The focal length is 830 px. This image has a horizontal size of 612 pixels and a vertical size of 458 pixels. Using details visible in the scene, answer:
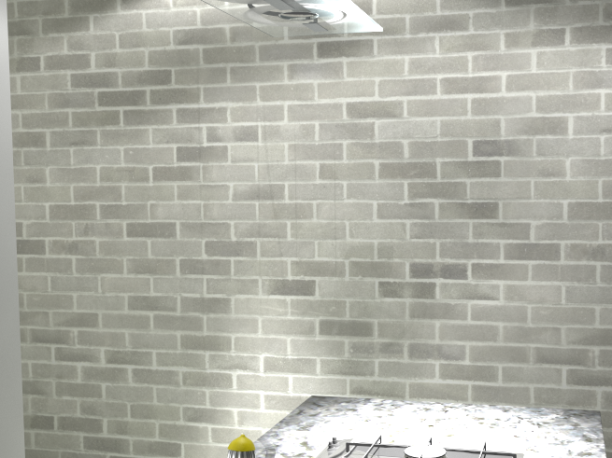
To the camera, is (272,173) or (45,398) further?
(45,398)

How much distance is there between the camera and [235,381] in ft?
12.6

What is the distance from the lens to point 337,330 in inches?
145

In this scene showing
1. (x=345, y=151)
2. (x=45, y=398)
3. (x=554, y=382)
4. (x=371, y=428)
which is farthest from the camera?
(x=45, y=398)

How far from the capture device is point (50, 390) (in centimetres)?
415

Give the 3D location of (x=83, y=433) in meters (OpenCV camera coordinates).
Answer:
(-1.08, 1.00, 4.11)

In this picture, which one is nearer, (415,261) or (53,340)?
(415,261)

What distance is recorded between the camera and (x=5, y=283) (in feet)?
9.20

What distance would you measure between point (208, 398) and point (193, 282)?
55cm

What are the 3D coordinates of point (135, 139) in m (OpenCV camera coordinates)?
(-0.79, -0.42, 3.94)

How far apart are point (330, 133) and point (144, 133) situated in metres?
0.90

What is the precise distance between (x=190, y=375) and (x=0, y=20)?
5.98ft

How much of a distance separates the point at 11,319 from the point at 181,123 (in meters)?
1.36

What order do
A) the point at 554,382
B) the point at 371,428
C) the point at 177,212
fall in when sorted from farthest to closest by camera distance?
1. the point at 177,212
2. the point at 554,382
3. the point at 371,428

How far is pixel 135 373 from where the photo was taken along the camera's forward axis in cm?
400

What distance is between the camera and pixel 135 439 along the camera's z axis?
4.02m

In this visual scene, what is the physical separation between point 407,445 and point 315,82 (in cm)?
200

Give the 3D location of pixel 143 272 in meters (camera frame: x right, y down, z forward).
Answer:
(-0.76, 0.21, 3.96)

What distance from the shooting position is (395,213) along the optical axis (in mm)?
3578

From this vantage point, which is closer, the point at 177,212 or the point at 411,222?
the point at 411,222

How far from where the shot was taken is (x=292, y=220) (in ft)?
12.2

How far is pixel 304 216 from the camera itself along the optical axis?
370cm

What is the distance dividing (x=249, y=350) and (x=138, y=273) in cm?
65
